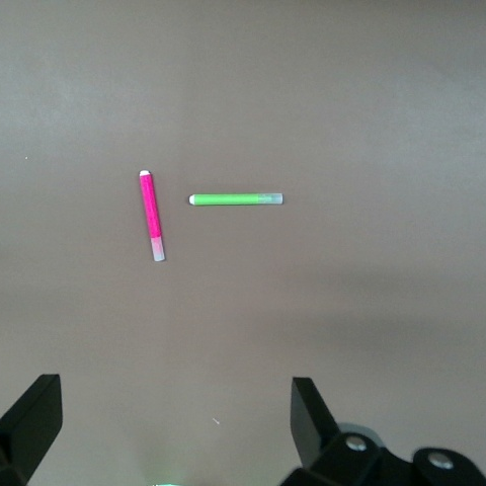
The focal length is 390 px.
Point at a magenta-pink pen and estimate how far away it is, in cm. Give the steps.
Position in the image: (146, 177)
Opposite edges: (144, 170), (159, 261)
Apparent size = √((159 - 144)² + (261 - 170)²) = 92 px
Actual size ≈ 13.4 cm
Distance = focal length × actual size / apparent size = 390 × 13.4 / 92 = 56.8 cm
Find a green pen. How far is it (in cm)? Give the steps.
Position in the image: (197, 199)
Opposite edges: (189, 199), (281, 199)
Apparent size = 281 - 189 = 92 px
Actual size ≈ 13.3 cm
Distance = focal length × actual size / apparent size = 390 × 13.3 / 92 = 56.4 cm
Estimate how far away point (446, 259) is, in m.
0.579
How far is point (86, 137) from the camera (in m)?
0.560
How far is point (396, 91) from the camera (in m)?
0.536
